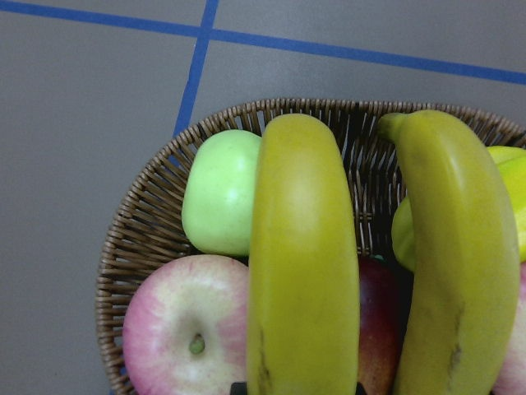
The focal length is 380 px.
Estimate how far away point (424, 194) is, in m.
0.175
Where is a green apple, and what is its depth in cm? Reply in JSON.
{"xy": [218, 202], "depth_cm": 20.5}
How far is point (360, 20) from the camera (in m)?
0.305
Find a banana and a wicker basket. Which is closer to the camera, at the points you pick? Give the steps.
Banana: pixel (304, 295), depth ≈ 12.7 cm
Wicker basket: pixel (145, 238), depth ≈ 24.2 cm
Depths: 12.7 < 24.2
Closer: banana
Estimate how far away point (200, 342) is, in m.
0.179
